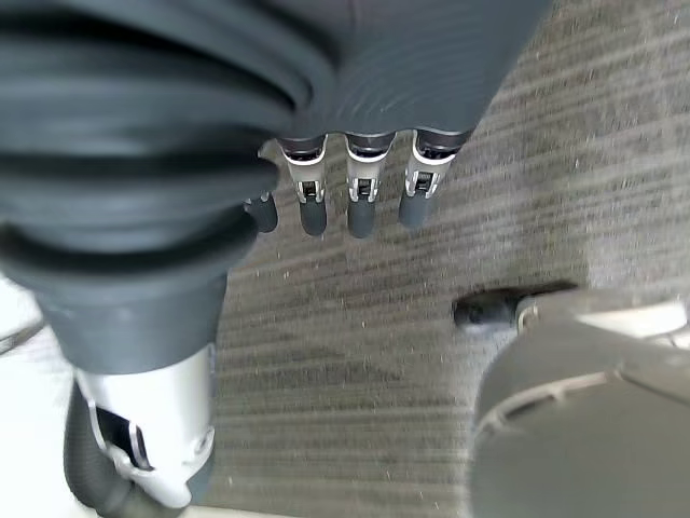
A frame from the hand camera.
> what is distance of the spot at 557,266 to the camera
About 504 millimetres
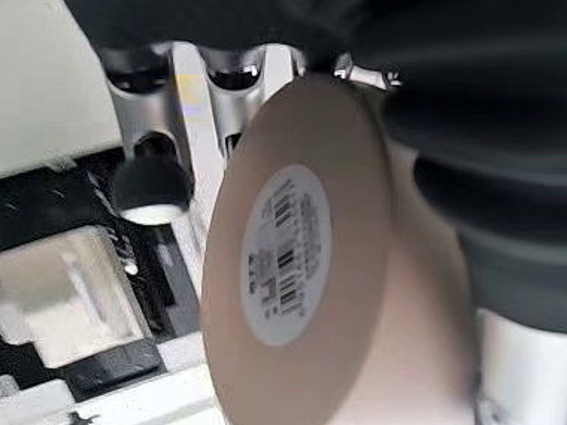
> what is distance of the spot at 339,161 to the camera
About 95 millimetres
